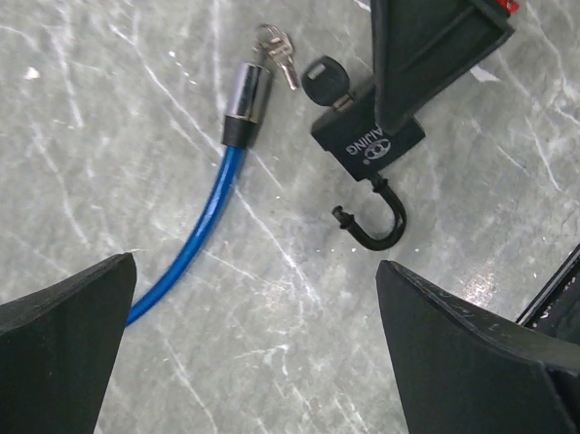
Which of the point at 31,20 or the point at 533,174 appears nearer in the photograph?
the point at 533,174

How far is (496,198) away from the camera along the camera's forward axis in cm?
29.0

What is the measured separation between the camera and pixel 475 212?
0.294 meters

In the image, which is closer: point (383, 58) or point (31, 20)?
point (383, 58)

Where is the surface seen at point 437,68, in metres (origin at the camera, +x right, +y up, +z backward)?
(0.077, 0.078, -0.223)

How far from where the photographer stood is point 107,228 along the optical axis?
1.160ft

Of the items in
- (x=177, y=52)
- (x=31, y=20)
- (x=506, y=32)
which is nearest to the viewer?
(x=506, y=32)

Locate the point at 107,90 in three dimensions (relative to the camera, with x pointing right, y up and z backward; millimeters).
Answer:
(-153, 106, -345)

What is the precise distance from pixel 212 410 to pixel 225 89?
260 millimetres

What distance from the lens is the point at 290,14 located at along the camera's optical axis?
1.019 ft

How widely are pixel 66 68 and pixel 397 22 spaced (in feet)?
0.934

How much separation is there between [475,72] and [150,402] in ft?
1.188

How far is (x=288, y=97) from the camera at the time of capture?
12.39 inches

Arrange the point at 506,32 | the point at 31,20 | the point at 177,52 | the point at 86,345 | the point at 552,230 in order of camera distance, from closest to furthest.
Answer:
the point at 86,345
the point at 506,32
the point at 552,230
the point at 177,52
the point at 31,20

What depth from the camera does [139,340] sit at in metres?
0.354

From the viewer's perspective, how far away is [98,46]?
345 mm

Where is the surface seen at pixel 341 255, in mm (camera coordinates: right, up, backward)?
(38, -29, -314)

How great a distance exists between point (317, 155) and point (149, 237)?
0.154 metres

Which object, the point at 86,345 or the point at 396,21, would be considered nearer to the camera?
the point at 86,345

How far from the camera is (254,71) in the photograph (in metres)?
0.298

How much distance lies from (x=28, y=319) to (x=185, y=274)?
260mm

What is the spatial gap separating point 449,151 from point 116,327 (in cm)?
24.6

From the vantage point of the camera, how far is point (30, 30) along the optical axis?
0.358 metres
